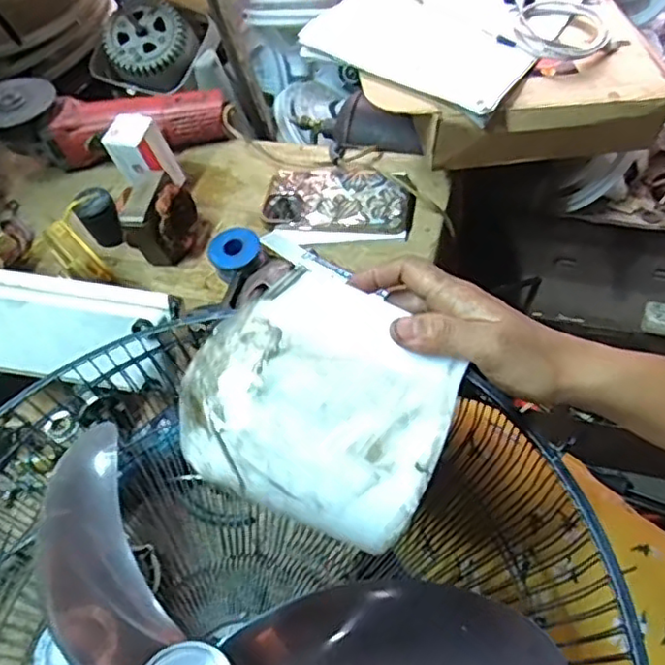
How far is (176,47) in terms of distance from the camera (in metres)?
0.88

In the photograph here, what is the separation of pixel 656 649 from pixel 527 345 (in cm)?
26.7

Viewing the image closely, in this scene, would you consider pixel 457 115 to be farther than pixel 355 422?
Yes

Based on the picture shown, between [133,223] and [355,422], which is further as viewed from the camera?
[133,223]

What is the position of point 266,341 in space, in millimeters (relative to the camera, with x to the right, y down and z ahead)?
(-32, 5, 323)

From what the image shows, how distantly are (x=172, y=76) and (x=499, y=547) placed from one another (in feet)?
2.49

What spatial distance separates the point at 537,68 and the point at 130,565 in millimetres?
606

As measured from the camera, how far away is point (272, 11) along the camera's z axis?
0.89 m

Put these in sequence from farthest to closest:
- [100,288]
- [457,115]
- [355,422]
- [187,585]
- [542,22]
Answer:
1. [542,22]
2. [457,115]
3. [100,288]
4. [187,585]
5. [355,422]

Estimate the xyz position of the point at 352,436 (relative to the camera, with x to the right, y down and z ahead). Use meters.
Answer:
(0.011, 0.051, 0.312)

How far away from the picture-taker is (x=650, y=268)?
2.679 feet

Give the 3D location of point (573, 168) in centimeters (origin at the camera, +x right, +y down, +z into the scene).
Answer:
(30.3, -20.7, 76.3)

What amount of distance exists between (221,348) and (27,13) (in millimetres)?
830

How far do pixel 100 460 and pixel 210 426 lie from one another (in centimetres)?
22.8

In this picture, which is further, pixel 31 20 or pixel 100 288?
pixel 31 20

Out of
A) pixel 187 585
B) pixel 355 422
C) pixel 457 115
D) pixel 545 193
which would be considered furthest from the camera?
pixel 545 193

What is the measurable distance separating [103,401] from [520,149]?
1.595 ft

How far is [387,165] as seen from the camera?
75.1 cm

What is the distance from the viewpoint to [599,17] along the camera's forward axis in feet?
2.25

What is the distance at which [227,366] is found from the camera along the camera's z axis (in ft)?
1.06

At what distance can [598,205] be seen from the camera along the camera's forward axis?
2.778 ft

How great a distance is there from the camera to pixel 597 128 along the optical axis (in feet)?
2.12

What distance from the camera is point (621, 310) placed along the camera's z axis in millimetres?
837
